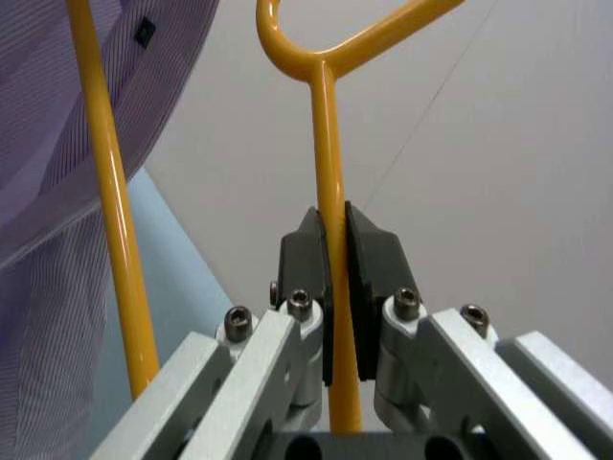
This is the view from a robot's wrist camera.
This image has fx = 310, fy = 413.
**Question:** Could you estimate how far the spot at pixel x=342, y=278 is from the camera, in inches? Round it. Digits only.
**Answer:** 5

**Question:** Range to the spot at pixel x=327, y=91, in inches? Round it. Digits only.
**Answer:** 6

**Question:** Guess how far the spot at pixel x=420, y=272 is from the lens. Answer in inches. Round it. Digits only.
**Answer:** 22

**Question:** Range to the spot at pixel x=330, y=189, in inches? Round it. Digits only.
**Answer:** 5

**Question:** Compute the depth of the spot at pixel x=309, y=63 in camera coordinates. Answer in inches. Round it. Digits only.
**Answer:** 6

